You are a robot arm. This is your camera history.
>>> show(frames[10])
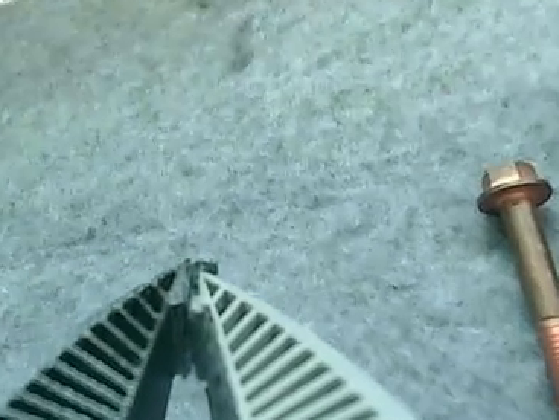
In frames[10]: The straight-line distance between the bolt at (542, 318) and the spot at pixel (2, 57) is 0.29 meters.
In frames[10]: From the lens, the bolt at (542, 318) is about 0.19 meters away.
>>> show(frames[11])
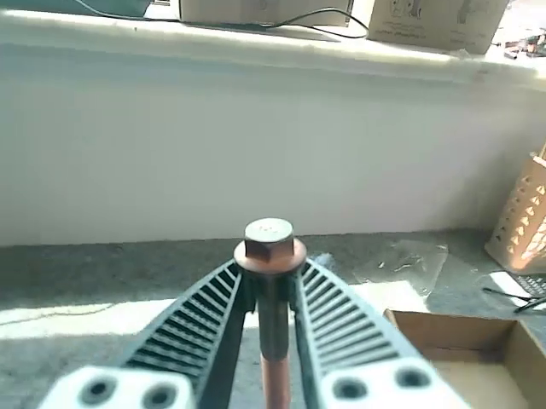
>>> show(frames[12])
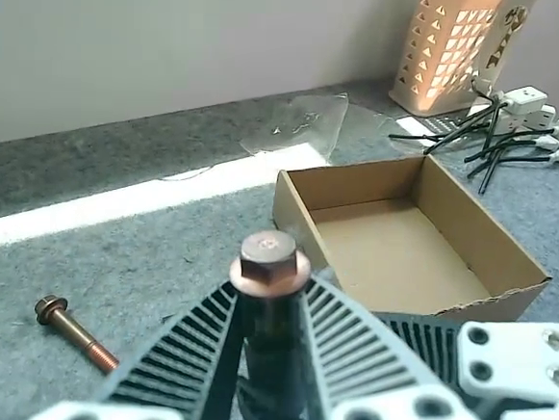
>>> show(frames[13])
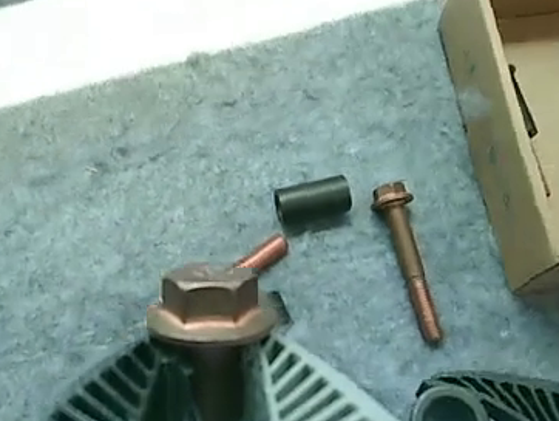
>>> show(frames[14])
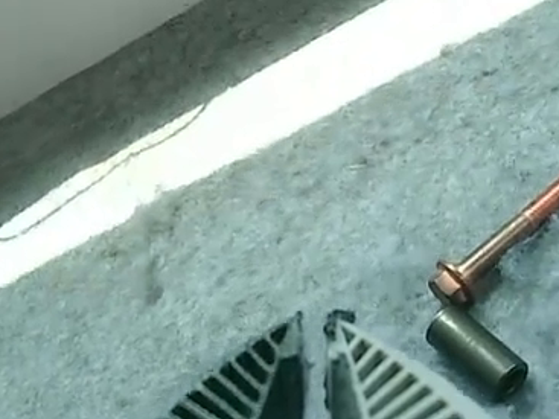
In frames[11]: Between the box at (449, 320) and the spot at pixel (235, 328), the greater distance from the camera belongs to the box at (449, 320).
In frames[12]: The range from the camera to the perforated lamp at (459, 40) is 0.53 meters.
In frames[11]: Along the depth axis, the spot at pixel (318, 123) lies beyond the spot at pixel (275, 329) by 0.37 meters.
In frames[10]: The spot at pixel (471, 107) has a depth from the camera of 0.24 meters.
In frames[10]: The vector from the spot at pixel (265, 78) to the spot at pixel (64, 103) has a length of 0.10 meters.
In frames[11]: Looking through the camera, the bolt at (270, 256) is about 0.11 meters away.
